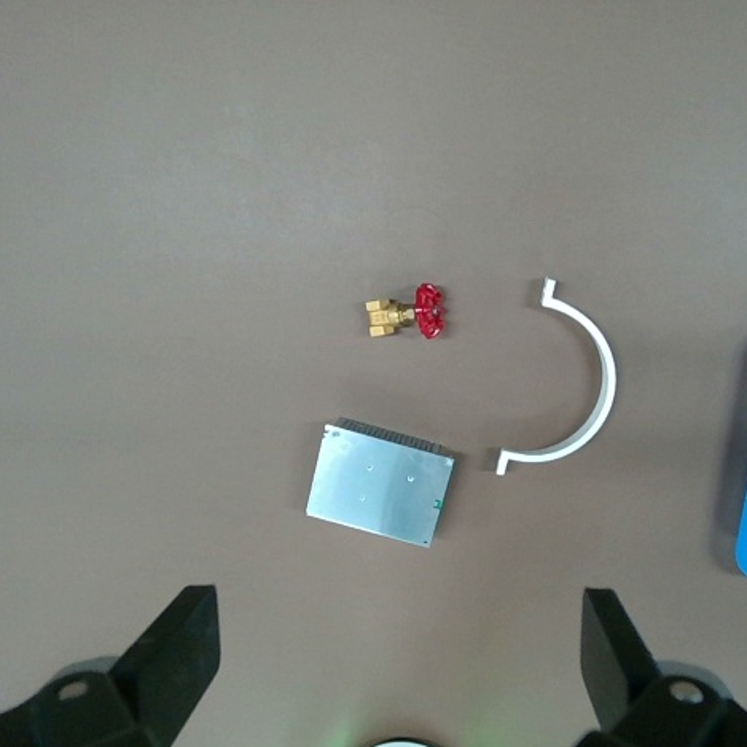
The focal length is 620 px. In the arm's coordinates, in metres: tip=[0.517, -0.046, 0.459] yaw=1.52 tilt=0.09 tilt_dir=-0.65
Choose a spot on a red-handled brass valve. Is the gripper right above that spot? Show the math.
Red-handled brass valve: at (389, 314)
Where the gripper would land: (452, 374)
Error right in the image ≈ -0.059 m
Error up in the image ≈ 0.063 m
Image right, in the arm's axes = (cos(yaw), sin(yaw)) = (cos(1.52), sin(1.52)) = (0.051, 0.999)
Image up, in the arm's axes = (-sin(yaw), cos(yaw)) = (-0.999, 0.051)
Move = error right × image right + error up × image up = -0.059 × (0.051, 0.999) + 0.063 × (-0.999, 0.051) = (-0.066, -0.056) m
New position = tip + move = (0.517, -0.046) + (-0.066, -0.056) = (0.451, -0.102) m
Distance to move = √((-0.066)² + (-0.056)²) = 0.087 m
Lined up (within 0.02 m)? 0.087 ≥ 0.02, so no
